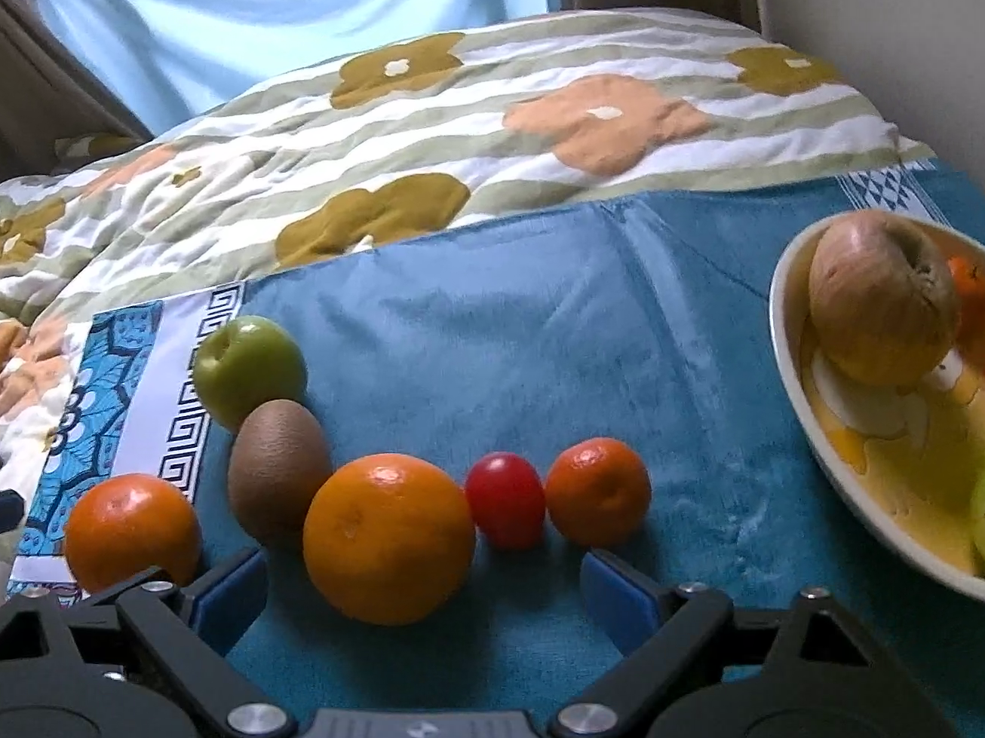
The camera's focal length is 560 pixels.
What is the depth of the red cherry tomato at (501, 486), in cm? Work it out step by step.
Real size ≈ 3.6 cm
Edge pixels: (491, 453), (522, 549)
Size in pixels = √((522 - 491)² + (549 - 453)²) = 101 px
Distance = focal length × real size / size in pixels = 560 × 3.6 / 101 = 20.0 cm
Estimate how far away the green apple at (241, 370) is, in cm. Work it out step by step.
Real size ≈ 5.1 cm
Edge pixels: (197, 393), (297, 344)
Size in pixels = √((297 - 197)² + (393 - 344)²) = 111 px
Distance = focal length × real size / size in pixels = 560 × 5.1 / 111 = 25.7 cm
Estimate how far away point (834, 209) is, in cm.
25.6
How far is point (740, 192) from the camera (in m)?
0.285
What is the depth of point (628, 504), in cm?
17.6
